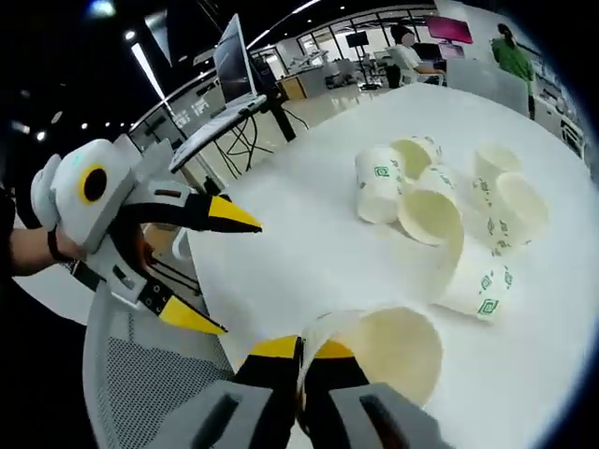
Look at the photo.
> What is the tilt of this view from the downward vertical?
47 deg.
